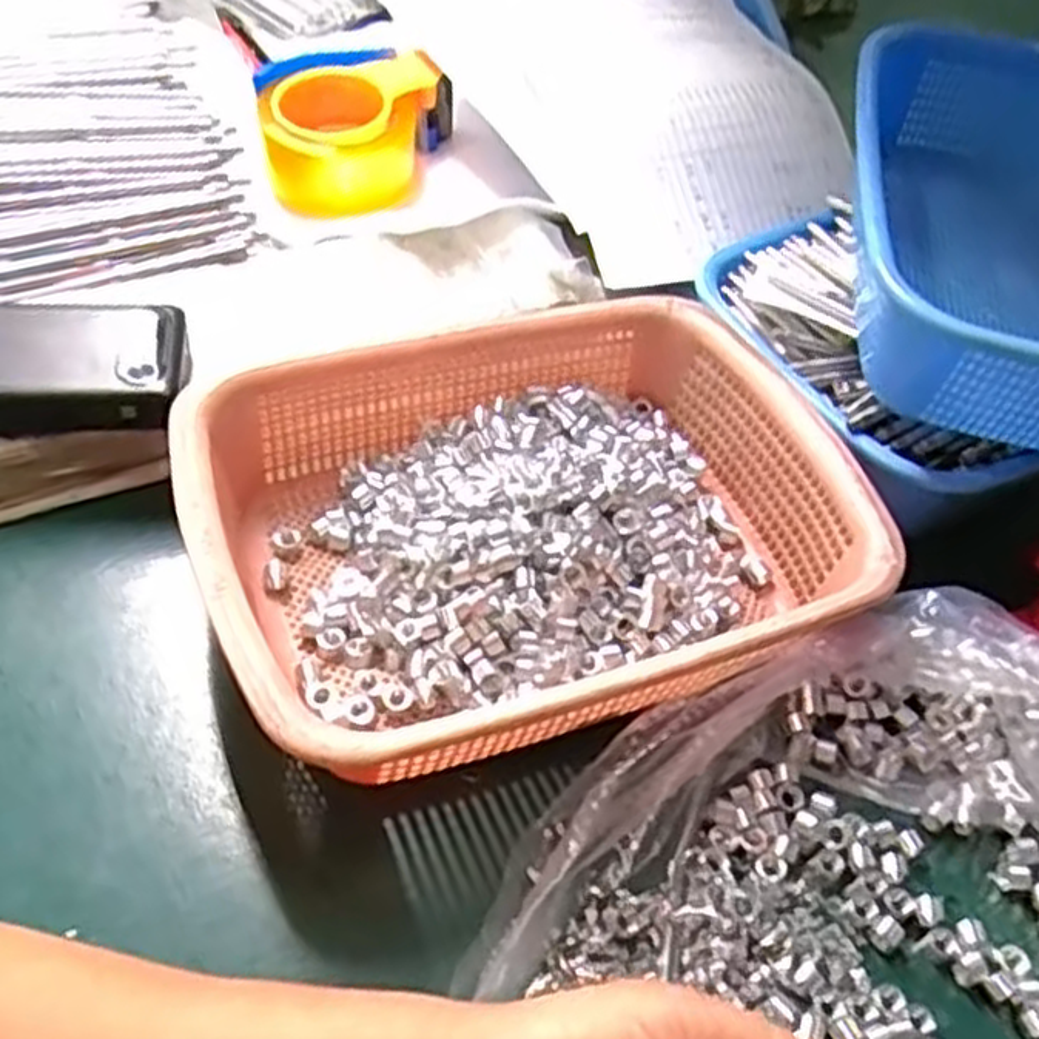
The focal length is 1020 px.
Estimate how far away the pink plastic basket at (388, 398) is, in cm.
47.4
